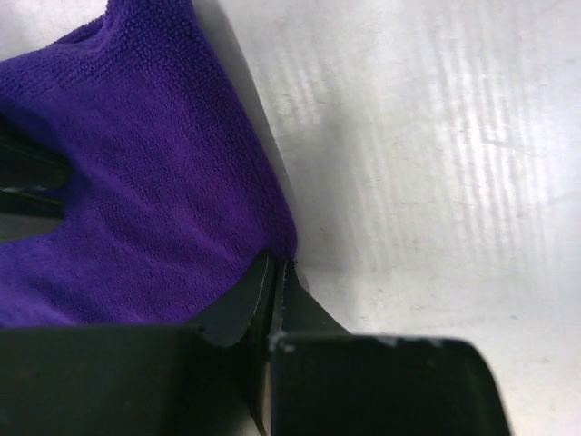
The z-distance from the camera to the spot at (88, 387) is 1.2 inches.
The z-distance from the camera to the spot at (192, 143) is 5.3 inches.
The z-distance from the camera to the spot at (168, 116) is 5.2 inches.
